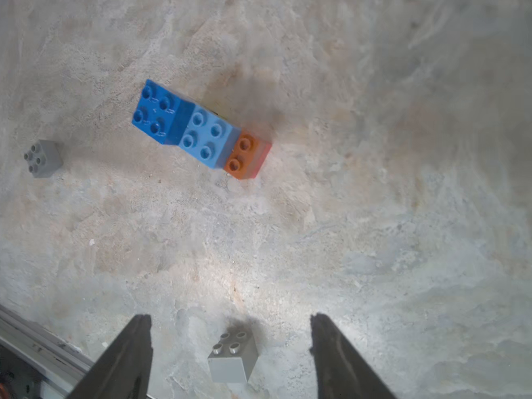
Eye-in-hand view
**Could you estimate how far the orange brick is from the camera in cm? No need to be exact. Use a full sentence.**
Along the camera's viewing axis, the orange brick is 20 centimeters out.

**Tell me which way, left or right, the TCP should go for the orange brick. Use a full sentence.**
From the hand's current position, the orange brick is to the right.

